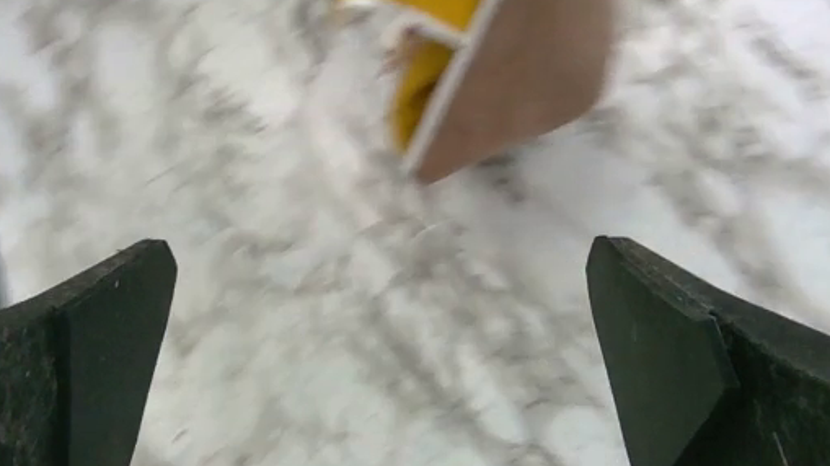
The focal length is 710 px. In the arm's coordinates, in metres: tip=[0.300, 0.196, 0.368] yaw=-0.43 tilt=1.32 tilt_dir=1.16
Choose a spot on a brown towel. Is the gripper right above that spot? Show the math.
Brown towel: pixel (524, 44)
Going straight down, the gripper lands at: (440, 419)
Offset right in the image ≈ 0.054 m
Offset up in the image ≈ 0.162 m
Image right, in the arm's axes = (cos(yaw), sin(yaw)) = (cos(-0.43), sin(-0.43)) = (0.909, -0.417)
Image up, in the arm's axes = (-sin(yaw), cos(yaw)) = (0.417, 0.909)
Move = offset right · image right + offset up · image up = 0.054 · (0.909, -0.417) + 0.162 · (0.417, 0.909) = (0.117, 0.125) m
New position = tip + move = (0.300, 0.196) + (0.117, 0.125) = (0.417, 0.321) m
Length of the move = √(0.117² + 0.125²) = 0.171 m
Lined up (within 0.02 m)? 0.171 ≥ 0.02, so no
